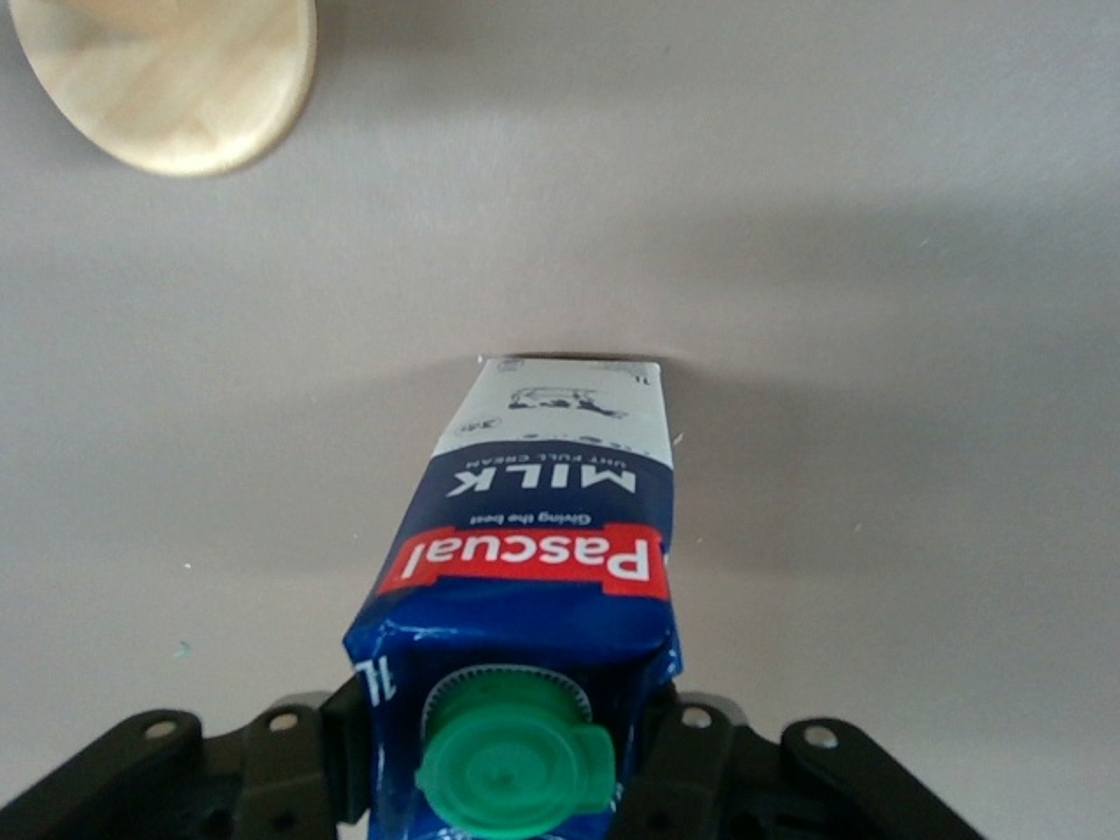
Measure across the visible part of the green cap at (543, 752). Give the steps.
True size ≈ 3.3 cm
Edges: (422, 752), (613, 752)
Size in the image = 613 - 422 = 191 px
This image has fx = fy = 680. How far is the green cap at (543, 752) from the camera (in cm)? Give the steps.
Depth = focal length × true size / size in the image = 680 × 3.3 / 191 = 11.7 cm
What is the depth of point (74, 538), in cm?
37.3
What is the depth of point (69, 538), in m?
0.374
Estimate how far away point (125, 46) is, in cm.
27.8
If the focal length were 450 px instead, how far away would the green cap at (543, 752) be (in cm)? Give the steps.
Depth = focal length × true size / size in the image = 450 × 3.3 / 191 = 7.8 cm
